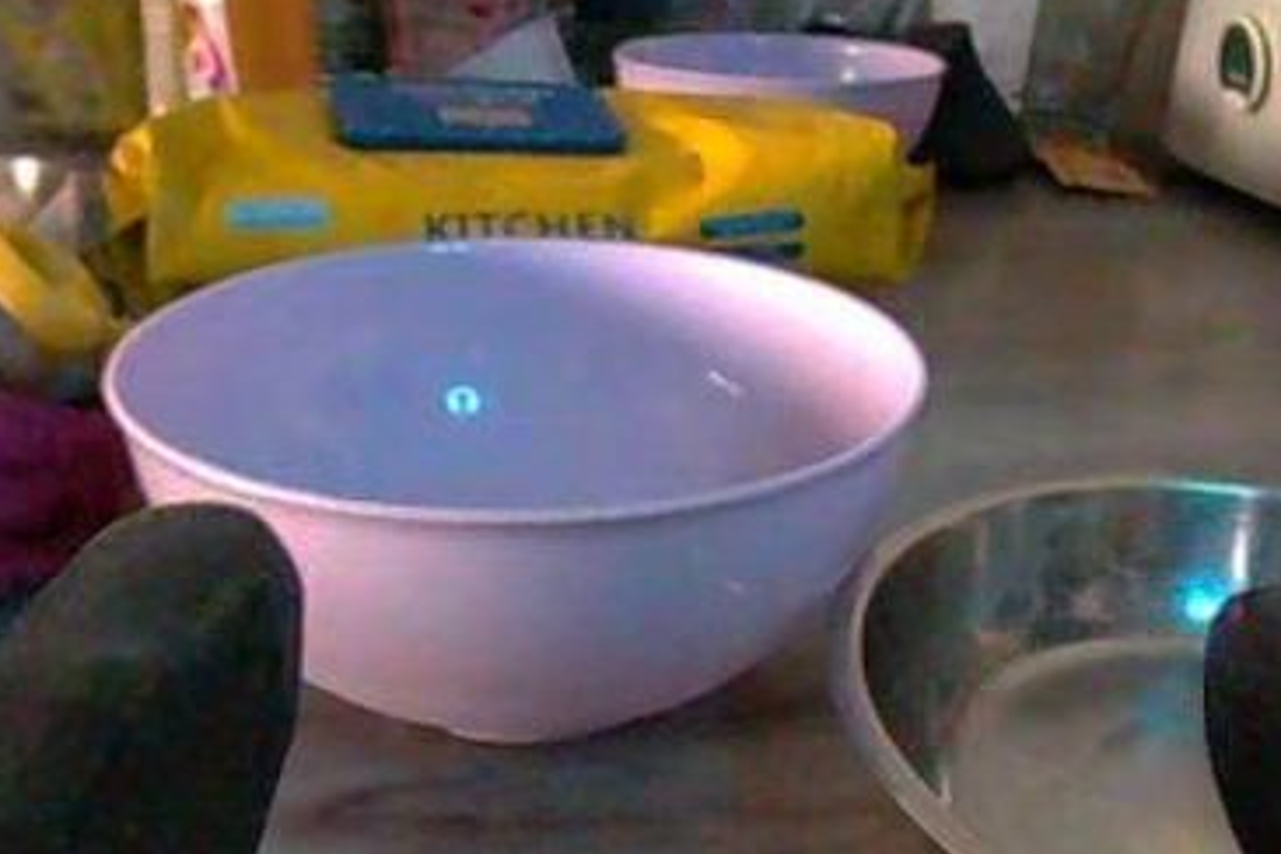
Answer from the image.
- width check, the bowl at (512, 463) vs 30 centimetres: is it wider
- No
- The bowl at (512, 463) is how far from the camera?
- It's roughly 29.5 centimetres from the lens.
